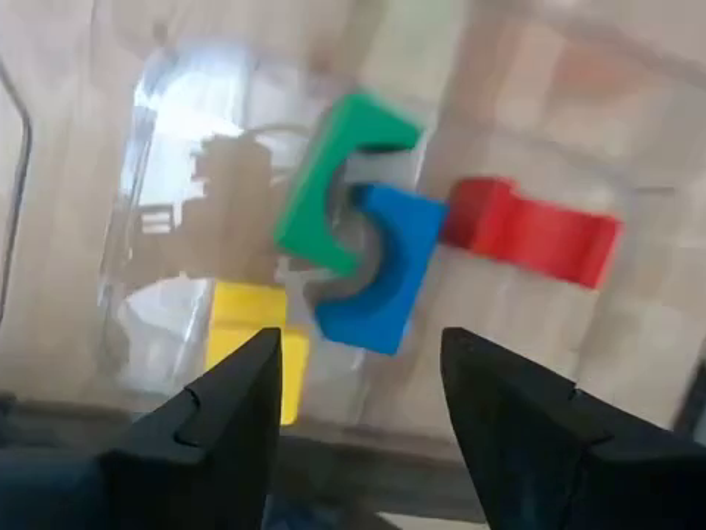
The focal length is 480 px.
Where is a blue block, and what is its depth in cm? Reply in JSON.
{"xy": [386, 273], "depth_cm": 19.6}
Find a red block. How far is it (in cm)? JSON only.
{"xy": [537, 233], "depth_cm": 19.4}
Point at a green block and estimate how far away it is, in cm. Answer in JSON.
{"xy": [331, 168], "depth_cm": 16.4}
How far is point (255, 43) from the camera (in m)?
0.183
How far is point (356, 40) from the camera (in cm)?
18.9
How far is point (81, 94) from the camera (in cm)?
17.6
